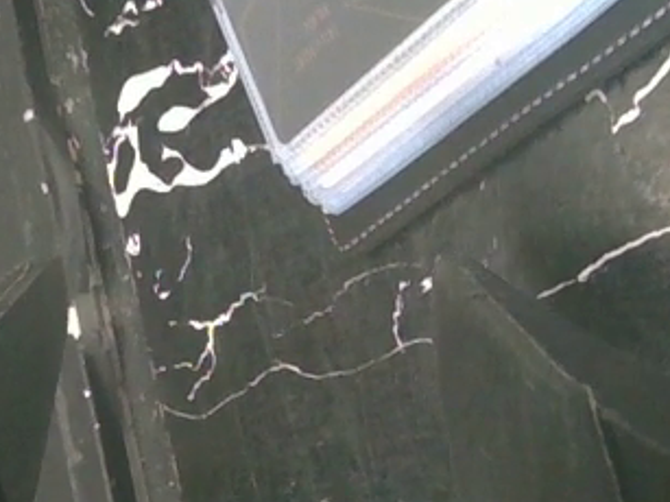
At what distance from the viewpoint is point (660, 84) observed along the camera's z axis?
7.46 inches

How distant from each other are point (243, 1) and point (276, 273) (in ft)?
0.237

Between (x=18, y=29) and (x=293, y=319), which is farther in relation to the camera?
(x=18, y=29)

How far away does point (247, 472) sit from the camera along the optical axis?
26.6 centimetres

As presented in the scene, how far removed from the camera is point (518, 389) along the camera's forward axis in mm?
105

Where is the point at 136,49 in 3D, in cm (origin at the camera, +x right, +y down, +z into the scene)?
(-6.2, -6.2, 28.4)

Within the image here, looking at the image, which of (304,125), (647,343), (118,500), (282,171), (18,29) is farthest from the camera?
(18,29)

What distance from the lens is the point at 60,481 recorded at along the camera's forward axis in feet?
1.068

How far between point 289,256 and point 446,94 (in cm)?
7.1

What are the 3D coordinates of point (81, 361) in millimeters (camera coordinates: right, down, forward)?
(-85, 37, 317)

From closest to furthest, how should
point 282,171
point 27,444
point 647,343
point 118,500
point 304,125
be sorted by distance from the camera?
point 27,444
point 647,343
point 304,125
point 282,171
point 118,500

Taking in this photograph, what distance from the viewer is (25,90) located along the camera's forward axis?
32.7 centimetres

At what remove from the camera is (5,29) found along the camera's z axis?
0.331 metres

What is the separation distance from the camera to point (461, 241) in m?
0.220

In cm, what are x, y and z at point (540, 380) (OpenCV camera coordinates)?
(2.0, 1.2, 9.7)

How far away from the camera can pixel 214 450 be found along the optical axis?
0.274 m

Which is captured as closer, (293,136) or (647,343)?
(647,343)

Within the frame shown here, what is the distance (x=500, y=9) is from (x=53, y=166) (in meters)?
0.185

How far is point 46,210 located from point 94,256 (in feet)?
0.102

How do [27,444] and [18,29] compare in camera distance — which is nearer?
[27,444]

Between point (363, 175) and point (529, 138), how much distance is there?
38 mm

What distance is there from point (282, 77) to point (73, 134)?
113 mm

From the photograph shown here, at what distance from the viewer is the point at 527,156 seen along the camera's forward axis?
0.683ft
